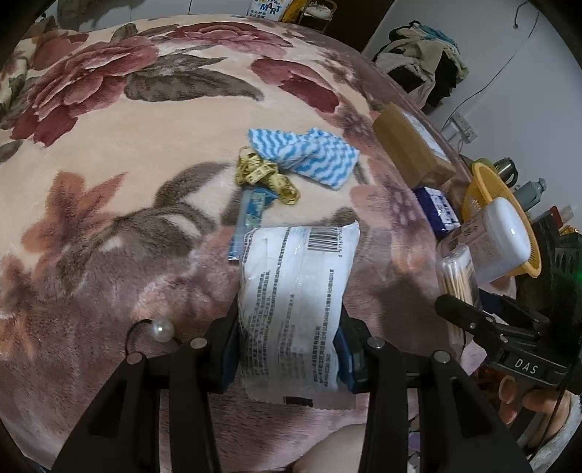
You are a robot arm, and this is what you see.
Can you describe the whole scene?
A black gripper reaches over a surface covered in floral fabric, with a shiny white plastic package at its fingers. Beyond it lie a blue-and-white patterned piece and a yellowish item, while a cardboard-coloured box and a yellow basket sit to the right. A second black device and part of a person's hand show at the right edge.
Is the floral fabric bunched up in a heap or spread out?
Spread out
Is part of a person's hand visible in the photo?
Yes, part of a hand is visible near the lower right.
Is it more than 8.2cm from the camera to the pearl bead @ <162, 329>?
yes
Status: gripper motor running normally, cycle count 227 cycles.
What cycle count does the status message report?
The status message reports 227 cycles.
